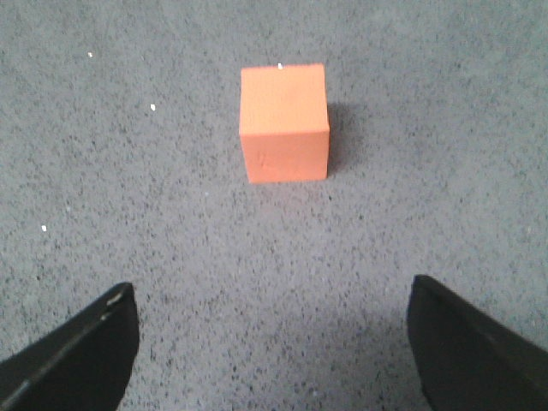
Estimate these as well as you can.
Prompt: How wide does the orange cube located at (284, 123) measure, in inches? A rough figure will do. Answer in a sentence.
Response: Width-wise, the orange cube located at (284, 123) comes in at 2 inches.

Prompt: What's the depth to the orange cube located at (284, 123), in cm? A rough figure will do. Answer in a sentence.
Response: The z-distance from the camera to the orange cube located at (284, 123) is 28 centimetres.

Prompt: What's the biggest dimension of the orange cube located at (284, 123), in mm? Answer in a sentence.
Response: The overall length of the orange cube located at (284, 123) works out to 84 millimetres.

